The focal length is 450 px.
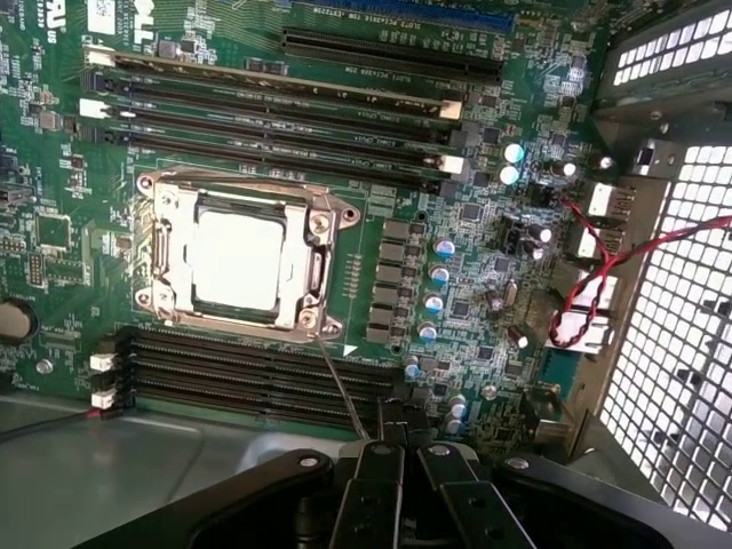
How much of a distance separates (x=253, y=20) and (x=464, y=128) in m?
0.098

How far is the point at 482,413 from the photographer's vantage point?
0.230m

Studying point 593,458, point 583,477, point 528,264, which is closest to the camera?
point 583,477

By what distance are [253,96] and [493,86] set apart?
10.1cm

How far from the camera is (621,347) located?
0.178 m

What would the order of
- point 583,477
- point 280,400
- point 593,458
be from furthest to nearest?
point 280,400 → point 593,458 → point 583,477

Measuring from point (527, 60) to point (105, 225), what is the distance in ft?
0.663

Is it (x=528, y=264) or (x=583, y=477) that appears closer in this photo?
(x=583, y=477)

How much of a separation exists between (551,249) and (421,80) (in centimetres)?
9.4

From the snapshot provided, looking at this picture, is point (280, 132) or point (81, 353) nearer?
point (280, 132)

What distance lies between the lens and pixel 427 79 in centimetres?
18.6

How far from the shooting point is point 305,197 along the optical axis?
200mm

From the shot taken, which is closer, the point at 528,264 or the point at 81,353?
the point at 528,264

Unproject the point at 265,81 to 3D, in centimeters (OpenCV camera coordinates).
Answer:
(-3.8, -7.5, 17.0)

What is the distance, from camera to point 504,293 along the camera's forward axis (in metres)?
0.210

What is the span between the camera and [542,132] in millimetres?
191

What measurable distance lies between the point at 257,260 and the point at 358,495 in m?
0.138

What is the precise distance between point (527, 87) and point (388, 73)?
5.9 centimetres

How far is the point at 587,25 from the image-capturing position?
0.179 meters

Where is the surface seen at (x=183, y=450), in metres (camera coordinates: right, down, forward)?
(-0.088, 0.083, 0.216)

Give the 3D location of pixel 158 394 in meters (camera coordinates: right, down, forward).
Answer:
(-0.106, 0.059, 0.229)

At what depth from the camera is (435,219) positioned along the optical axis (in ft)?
0.666

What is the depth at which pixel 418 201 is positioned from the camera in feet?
0.660
